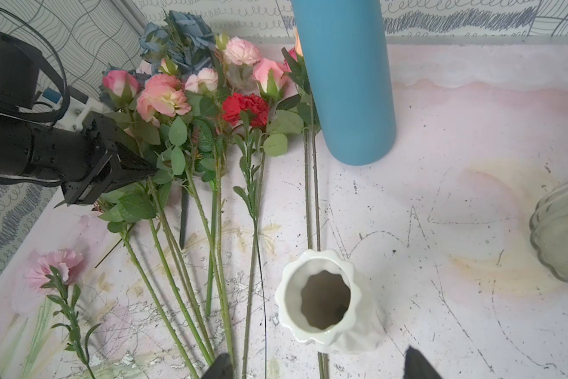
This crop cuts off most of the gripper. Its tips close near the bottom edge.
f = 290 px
> What advance is still needed to bring the fingertips level with the white vase at column 342, row 336, in centimetres?
5.1
> tool tip to the blue vase at column 337, row 13, distance please
(in centimetres)
23.7
> Sideways distance, fingertips to the white vase at column 342, row 336, in centimetres? Use signs: + is right.
+1.5
